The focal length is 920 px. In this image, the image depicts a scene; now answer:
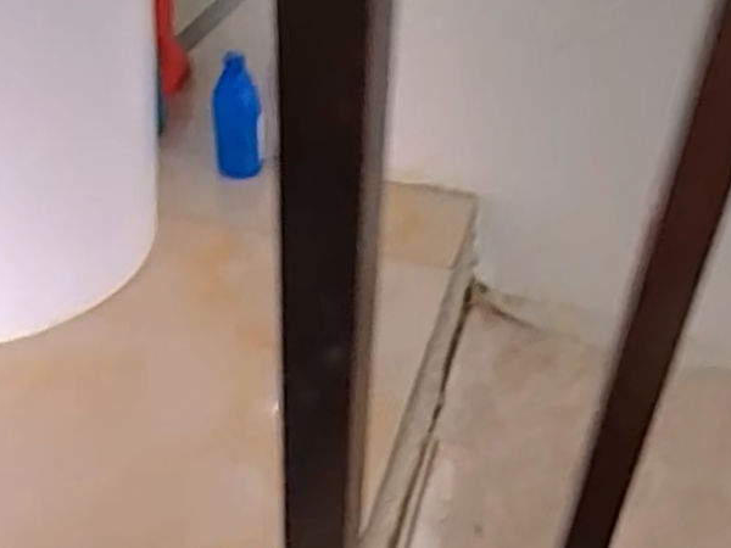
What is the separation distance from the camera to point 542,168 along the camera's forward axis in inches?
50.80

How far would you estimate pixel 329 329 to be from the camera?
17.38 inches

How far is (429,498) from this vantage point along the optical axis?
3.772ft

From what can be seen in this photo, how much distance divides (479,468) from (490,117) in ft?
1.54

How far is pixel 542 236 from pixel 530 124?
7.56 inches

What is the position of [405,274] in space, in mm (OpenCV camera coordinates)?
(49, 1, 1137)

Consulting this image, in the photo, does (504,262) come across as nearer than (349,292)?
No

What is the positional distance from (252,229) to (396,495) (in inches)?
15.49

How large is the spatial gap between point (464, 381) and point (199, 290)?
423mm

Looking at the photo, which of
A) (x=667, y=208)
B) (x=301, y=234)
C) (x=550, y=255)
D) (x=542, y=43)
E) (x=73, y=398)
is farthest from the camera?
(x=550, y=255)

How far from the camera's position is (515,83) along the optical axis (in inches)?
46.44

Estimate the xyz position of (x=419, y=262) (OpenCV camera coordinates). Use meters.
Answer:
(0.070, -0.015, 1.183)

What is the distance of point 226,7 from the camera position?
171.5 centimetres

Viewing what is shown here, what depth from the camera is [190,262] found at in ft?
3.91

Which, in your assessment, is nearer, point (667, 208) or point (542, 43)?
point (667, 208)

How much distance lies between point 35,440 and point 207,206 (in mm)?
406

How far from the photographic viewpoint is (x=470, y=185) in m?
1.32

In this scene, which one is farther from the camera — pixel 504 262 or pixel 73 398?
pixel 504 262

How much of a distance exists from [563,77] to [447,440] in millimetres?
503

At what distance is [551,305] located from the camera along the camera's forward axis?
1.38m

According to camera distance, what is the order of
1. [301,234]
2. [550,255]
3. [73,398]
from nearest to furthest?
[301,234]
[73,398]
[550,255]

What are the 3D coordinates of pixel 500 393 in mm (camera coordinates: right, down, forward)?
(195, 174, 1326)

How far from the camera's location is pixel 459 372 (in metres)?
1.35
